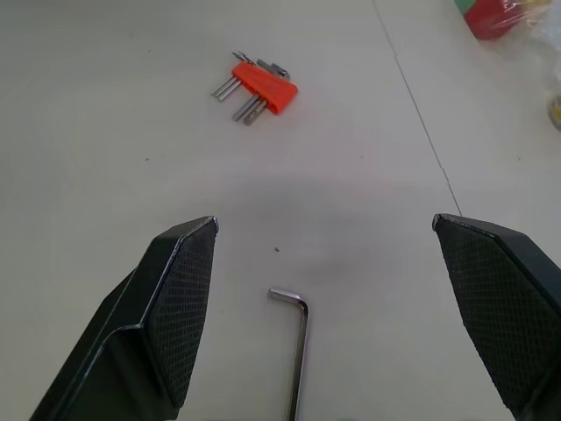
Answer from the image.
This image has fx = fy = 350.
proximity winner the spot at pixel (537, 286) vs the loose hex key at (301, 350) - The spot at pixel (537, 286)
viewer distance to the spot at pixel (106, 335) - 5.6 centimeters
the spot at pixel (279, 349) distance from viewpoint - 20.1 centimeters
depth reading for the spot at pixel (229, 98) - 27.8 centimeters
the spot at pixel (495, 283) camera distance - 7.3 centimeters
